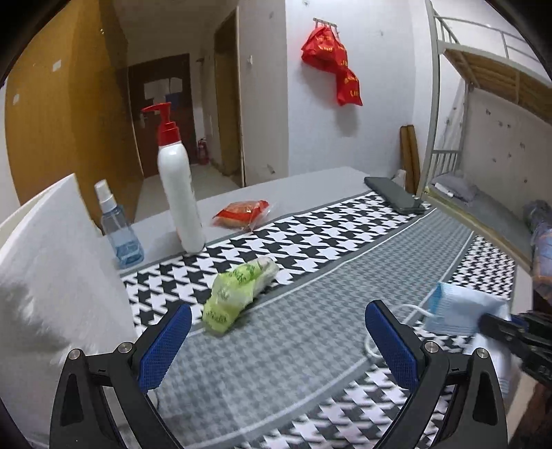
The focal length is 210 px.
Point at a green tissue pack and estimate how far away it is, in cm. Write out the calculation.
Pixel: (238, 294)
Opposite edges: (217, 274), (250, 303)
Size in pixels = sqrt((250 - 217)**2 + (303 - 274)**2) = 44 px
Real size ~ 3.9 cm
Depth = focal length * real size / size in pixels = 210 * 3.9 / 44 = 18.6 cm
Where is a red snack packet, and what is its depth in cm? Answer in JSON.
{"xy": [242, 214], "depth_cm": 31.3}
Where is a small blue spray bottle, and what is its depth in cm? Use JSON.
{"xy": [119, 231], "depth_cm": 23.0}
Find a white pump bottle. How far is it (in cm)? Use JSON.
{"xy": [179, 193], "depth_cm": 22.4}
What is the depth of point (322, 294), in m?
0.217
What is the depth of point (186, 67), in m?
2.361
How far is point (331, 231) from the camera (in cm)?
30.8
